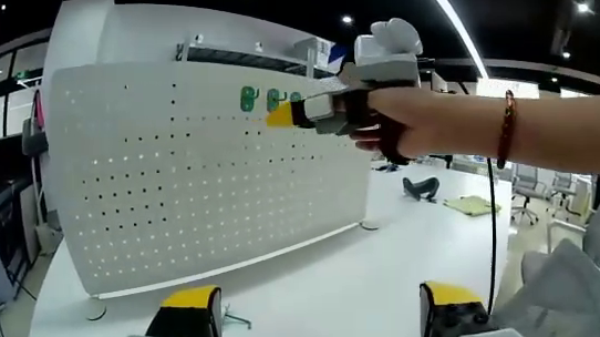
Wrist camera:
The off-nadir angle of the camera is 80 deg.
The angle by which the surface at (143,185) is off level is 89 deg.
